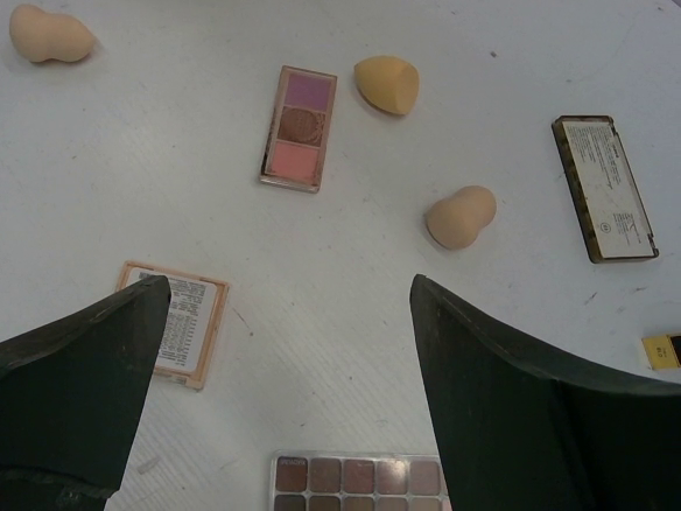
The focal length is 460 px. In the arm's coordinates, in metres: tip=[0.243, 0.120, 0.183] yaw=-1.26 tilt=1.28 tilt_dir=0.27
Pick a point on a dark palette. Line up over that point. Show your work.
Dark palette: pixel (309, 481)
Where the gripper would land: (265, 356)
Gap right in the image ≈ 0.029 m
Gap up in the image ≈ -0.074 m
Image right, in the arm's axes = (cos(yaw), sin(yaw)) = (cos(-1.26), sin(-1.26)) = (0.306, -0.952)
Image up, in the arm's axes = (-sin(yaw), cos(yaw)) = (0.952, 0.306)
Move = gap right × image right + gap up × image up = 0.029 × (0.306, -0.952) + (-0.074) × (0.952, 0.306) = (-0.062, -0.050) m
Goal = tip + move = (0.243, 0.120) + (-0.062, -0.050) = (0.181, 0.070) m
Length of the move = √((-0.062)² + (-0.050)²) = 0.080 m
Already lined up (within 0.02 m)? 0.080 ≥ 0.02, so no
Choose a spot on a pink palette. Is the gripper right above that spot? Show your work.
Pink palette: pixel (303, 105)
Where the gripper would land: (265, 356)
Gap right in the image ≈ 0.022 m
Gap up in the image ≈ 0.195 m
Image right, in the arm's axes = (cos(yaw), sin(yaw)) = (cos(-1.26), sin(-1.26)) = (0.306, -0.952)
Image up, in the arm's axes = (-sin(yaw), cos(yaw)) = (0.952, 0.306)
Move = gap right × image right + gap up × image up = 0.022 × (0.306, -0.952) + 0.195 × (0.952, 0.306) = (0.192, 0.039) m
Goal = tip + move = (0.243, 0.120) + (0.192, 0.039) = (0.435, 0.159) m
Length of the move = √(0.192² + 0.039²) = 0.196 m
Lined up (within 0.02 m)? 0.196 ≥ 0.02, so no
